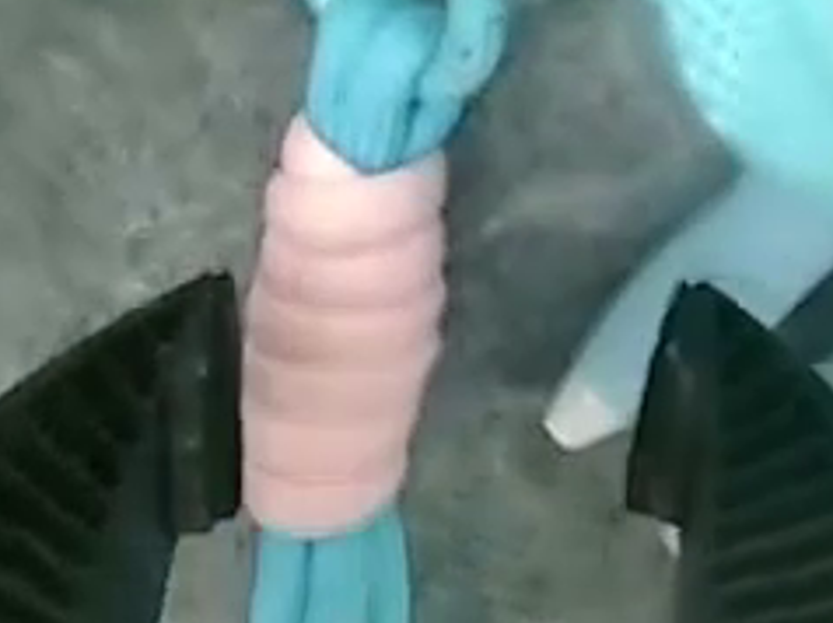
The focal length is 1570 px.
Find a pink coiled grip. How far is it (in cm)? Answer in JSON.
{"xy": [351, 295], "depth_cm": 12.7}
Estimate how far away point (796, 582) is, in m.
0.10
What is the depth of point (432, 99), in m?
0.12
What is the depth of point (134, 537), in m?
0.11
